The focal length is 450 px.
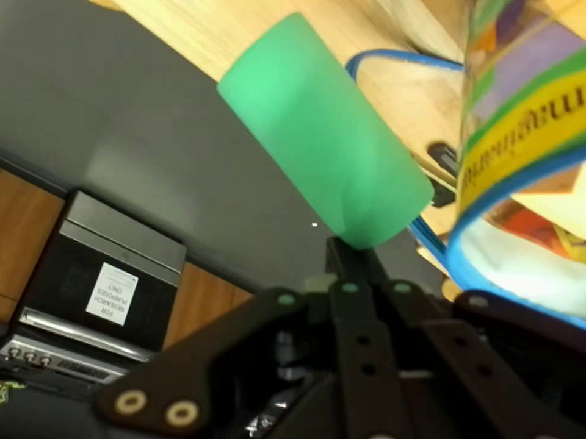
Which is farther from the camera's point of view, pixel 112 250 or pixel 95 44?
pixel 112 250

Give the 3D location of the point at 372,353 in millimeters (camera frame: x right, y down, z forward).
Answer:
(16, 27, 93)

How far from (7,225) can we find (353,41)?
228.9cm

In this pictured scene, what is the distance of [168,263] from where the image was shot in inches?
108.94

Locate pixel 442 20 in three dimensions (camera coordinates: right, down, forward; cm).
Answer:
(13.6, -18.2, 41.6)

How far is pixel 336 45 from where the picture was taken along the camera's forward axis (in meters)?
0.440

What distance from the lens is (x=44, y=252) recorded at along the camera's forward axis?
2248 millimetres

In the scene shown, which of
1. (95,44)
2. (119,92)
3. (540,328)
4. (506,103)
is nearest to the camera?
(540,328)

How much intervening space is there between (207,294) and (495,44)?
2.913 meters

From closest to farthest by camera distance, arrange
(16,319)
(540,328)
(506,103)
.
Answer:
(540,328)
(506,103)
(16,319)

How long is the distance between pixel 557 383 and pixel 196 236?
278.4 centimetres

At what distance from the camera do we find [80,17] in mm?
1539

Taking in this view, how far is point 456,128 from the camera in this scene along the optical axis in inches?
20.94

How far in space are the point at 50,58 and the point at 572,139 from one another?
1.964 metres

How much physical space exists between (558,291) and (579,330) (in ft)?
0.531

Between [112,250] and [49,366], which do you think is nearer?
[49,366]

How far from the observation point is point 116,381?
0.287 ft

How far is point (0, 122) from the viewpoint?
79.66 inches

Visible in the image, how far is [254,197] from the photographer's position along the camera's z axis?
2.398m

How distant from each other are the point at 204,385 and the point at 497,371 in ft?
0.188

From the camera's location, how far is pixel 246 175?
2.239 meters

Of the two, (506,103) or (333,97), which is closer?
(333,97)

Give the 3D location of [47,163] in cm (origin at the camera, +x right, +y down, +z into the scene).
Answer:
(-127.2, -29.3, 226.4)
